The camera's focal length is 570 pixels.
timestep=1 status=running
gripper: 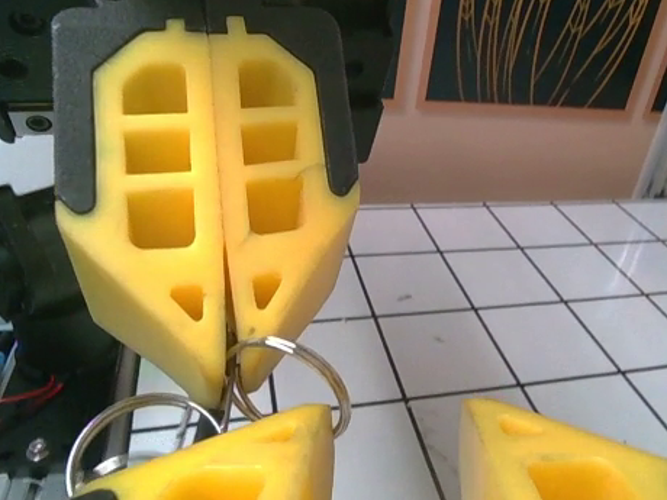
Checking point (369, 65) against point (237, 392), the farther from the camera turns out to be point (369, 65).
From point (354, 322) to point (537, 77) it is 443 millimetres.
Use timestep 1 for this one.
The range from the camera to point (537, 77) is 734 millimetres.
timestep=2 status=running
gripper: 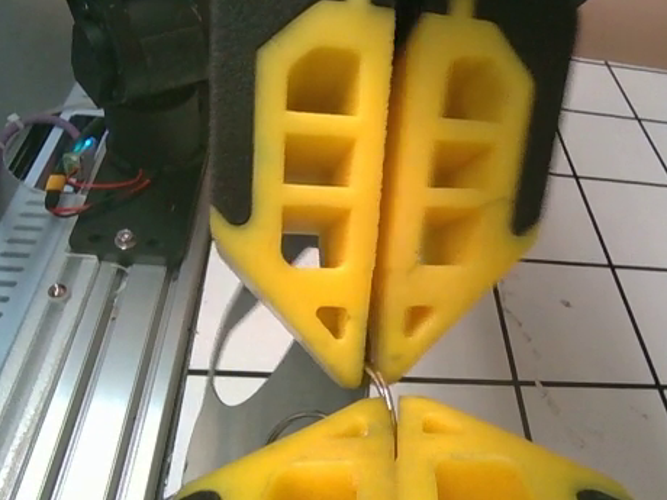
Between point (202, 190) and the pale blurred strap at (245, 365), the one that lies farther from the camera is point (202, 190).
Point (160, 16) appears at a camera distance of 323 millimetres.
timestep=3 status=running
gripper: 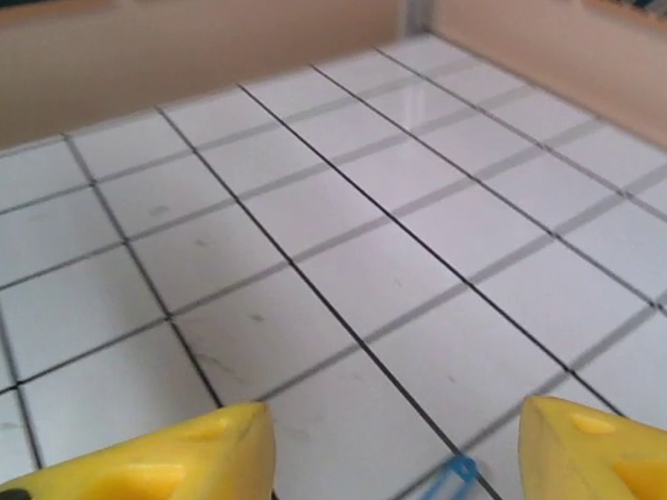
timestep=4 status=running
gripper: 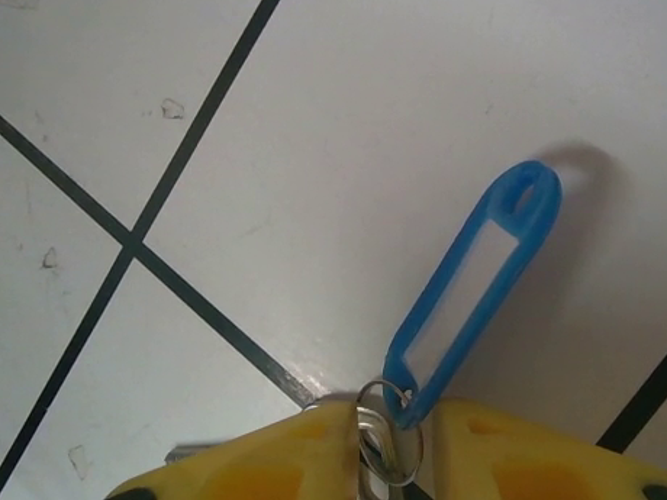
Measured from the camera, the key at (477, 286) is 100 millimetres away.
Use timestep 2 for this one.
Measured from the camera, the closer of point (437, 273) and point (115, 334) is point (437, 273).
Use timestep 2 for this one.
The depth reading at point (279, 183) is 87 millimetres.
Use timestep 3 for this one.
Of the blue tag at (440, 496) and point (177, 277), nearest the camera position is the blue tag at (440, 496).
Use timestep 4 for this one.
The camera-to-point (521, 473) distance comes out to 70 millimetres.
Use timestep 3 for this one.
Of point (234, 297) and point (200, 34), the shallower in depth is point (234, 297).
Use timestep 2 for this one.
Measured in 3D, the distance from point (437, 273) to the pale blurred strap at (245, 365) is 266 millimetres.
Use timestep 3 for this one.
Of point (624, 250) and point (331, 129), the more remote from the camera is point (331, 129).
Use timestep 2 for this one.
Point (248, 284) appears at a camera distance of 95 millimetres.
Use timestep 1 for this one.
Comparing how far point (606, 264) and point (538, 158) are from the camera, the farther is point (538, 158).
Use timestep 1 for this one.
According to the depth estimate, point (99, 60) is 101 millimetres from the camera.
